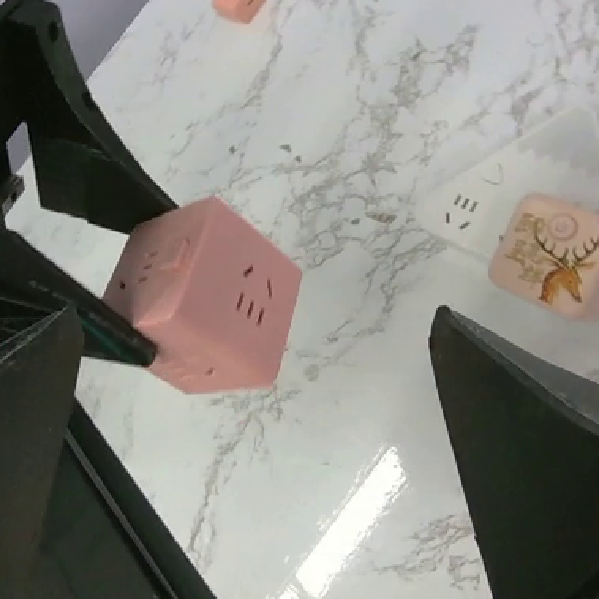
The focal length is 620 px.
Right or left: which direction should I push the deer-printed block @ (566, 256) to widen its gap from the photo's centre line?
right
One person says the pink socket cube @ (199, 283) is left of the deer-printed block @ (566, 256) in the camera view; another says right. Which word did the correct person use: left or right?
left
